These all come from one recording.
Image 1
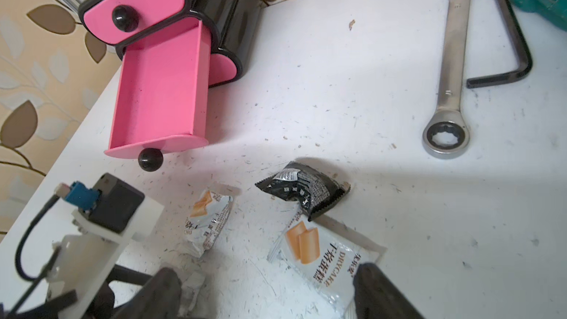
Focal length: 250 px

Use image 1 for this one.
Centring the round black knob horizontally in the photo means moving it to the right.
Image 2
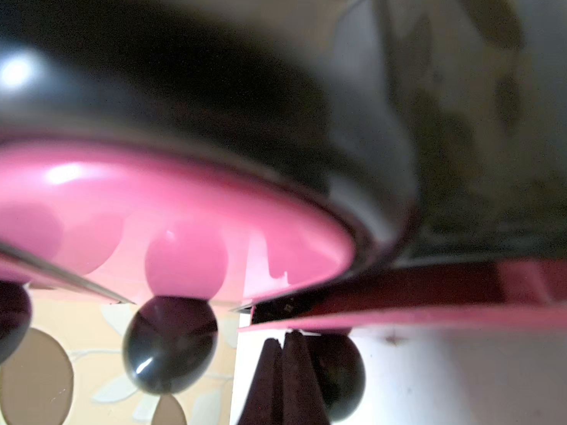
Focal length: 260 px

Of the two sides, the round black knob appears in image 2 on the left.
